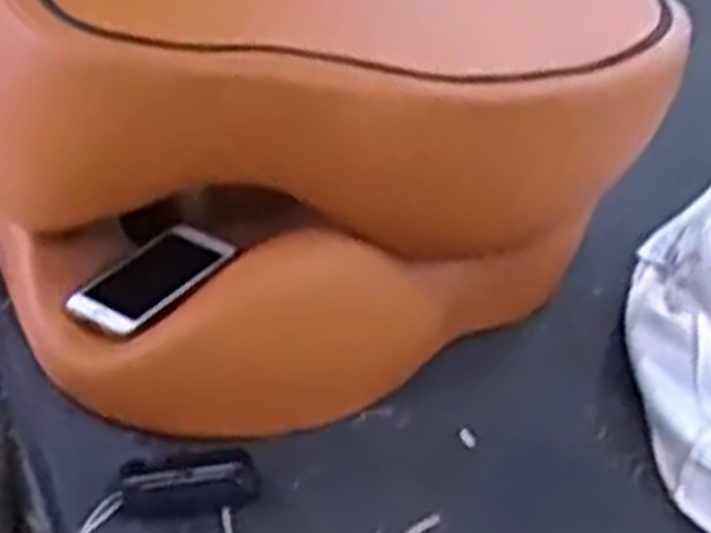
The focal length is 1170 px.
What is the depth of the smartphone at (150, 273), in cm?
105.9
